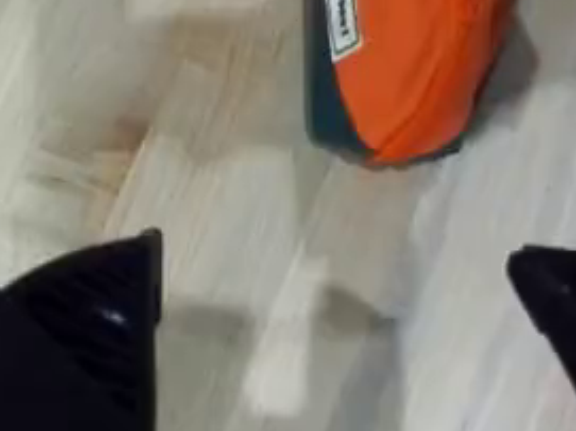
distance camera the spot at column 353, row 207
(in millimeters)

402 millimeters.

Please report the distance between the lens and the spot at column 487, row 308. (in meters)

0.41 meters.

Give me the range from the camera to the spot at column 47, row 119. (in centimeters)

37 centimeters.

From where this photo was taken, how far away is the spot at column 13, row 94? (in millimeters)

369 millimeters.

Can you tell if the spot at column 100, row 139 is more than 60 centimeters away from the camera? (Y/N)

N.

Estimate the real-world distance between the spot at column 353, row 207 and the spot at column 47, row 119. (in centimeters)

16 centimeters.

